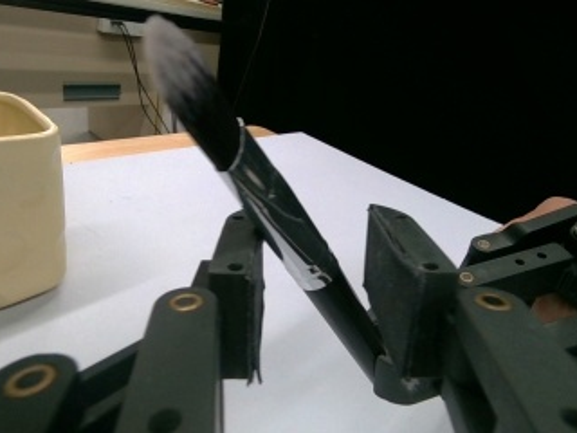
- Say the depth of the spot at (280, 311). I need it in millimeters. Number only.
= 283
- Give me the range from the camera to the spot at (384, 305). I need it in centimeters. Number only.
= 9.3
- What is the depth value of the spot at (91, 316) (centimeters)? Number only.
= 23.8
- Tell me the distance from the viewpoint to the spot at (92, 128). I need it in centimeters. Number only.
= 199.4
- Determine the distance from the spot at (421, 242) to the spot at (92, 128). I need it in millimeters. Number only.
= 2228
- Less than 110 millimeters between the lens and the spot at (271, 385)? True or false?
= False
